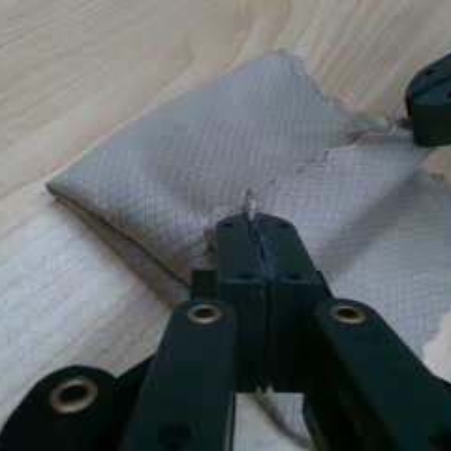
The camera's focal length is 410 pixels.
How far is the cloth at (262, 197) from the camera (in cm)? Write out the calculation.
Real size ≈ 13.2 cm
Opposite edges: (136, 120), (446, 311)
Size in pixels = sqrt((446 - 136)^2 + (311 - 120)^2) = 364 px
Depth = focal length * real size / size in pixels = 410 * 13.2 / 364 = 14.9 cm
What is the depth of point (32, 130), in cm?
15.6
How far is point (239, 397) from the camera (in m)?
0.11
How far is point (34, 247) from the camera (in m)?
0.13
